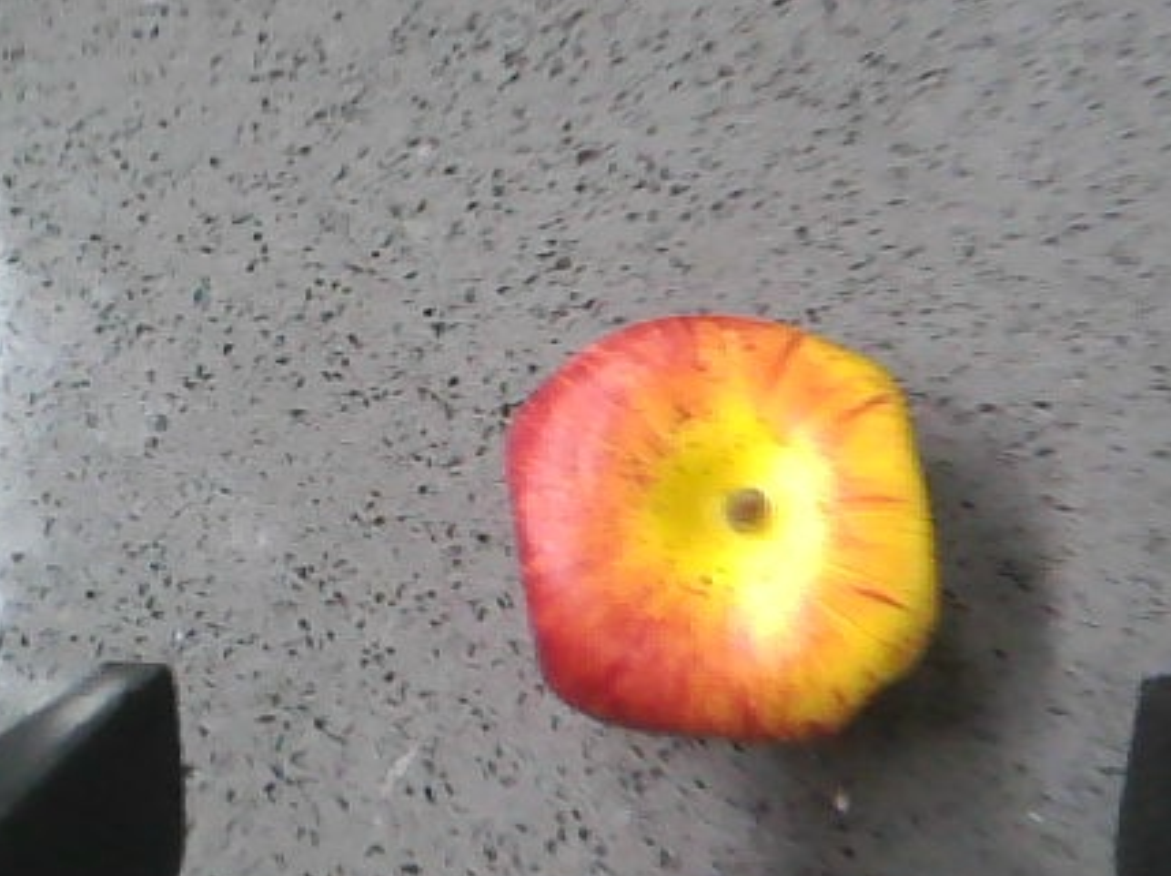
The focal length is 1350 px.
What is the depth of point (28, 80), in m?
0.273
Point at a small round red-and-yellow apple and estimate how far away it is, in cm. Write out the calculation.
Position in the image: (727, 536)
Edge pixels: (692, 317), (755, 738)
Apparent size = √((755 - 692)² + (738 - 317)²) = 426 px
True size ≈ 6.3 cm
Distance from the camera = focal length × true size / apparent size = 1350 × 6.3 / 426 = 20.0 cm
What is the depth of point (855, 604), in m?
0.196
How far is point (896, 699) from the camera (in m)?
0.256
